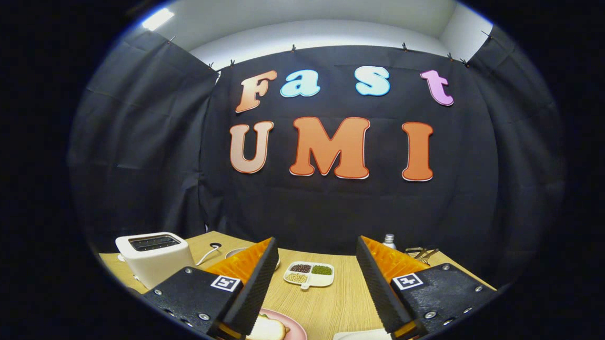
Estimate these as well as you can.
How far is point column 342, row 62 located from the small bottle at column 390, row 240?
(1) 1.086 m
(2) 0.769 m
(1)
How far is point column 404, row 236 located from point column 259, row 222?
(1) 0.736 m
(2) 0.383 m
(1)
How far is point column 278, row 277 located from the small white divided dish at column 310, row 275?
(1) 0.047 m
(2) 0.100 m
(2)
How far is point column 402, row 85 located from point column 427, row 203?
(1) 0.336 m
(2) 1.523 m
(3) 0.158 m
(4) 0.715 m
(4)
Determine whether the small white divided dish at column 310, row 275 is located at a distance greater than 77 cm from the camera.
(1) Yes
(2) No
(2)
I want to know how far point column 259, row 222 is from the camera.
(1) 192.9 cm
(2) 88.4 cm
(2)
